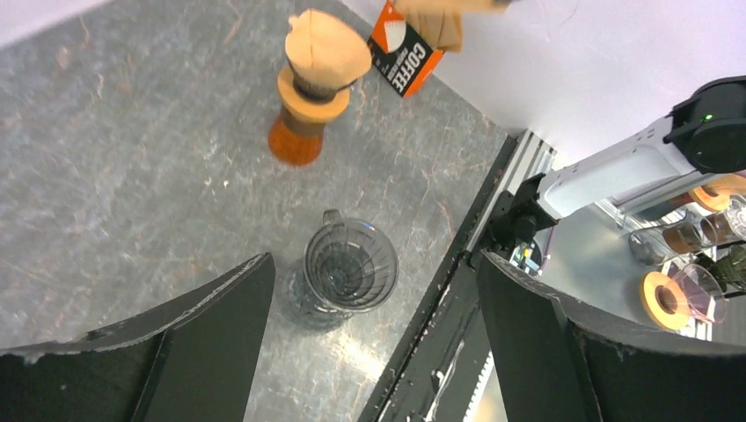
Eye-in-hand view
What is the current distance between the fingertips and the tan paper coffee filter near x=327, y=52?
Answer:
375 millimeters
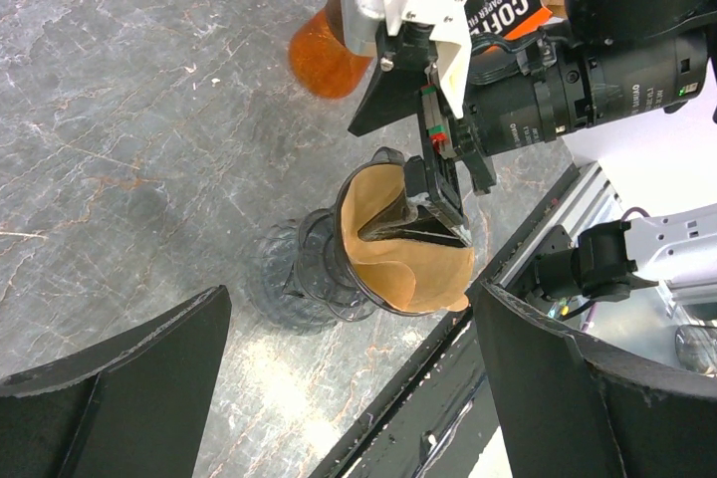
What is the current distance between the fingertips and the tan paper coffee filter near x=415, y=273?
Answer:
135 millimeters
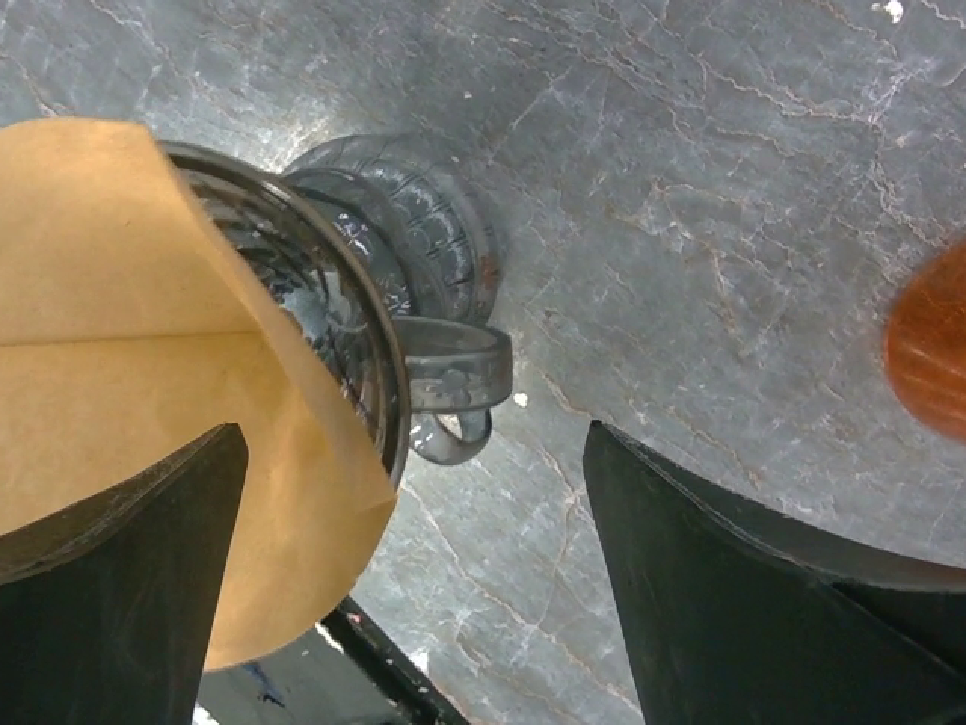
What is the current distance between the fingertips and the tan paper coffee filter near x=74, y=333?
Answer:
83 millimeters
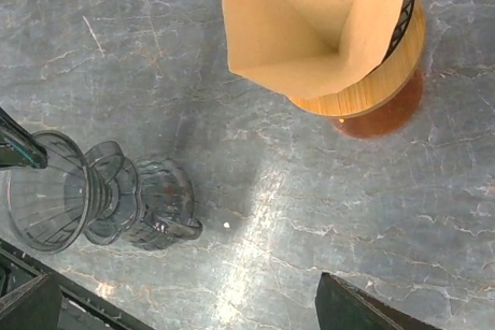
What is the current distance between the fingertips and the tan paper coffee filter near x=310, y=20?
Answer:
237 millimeters
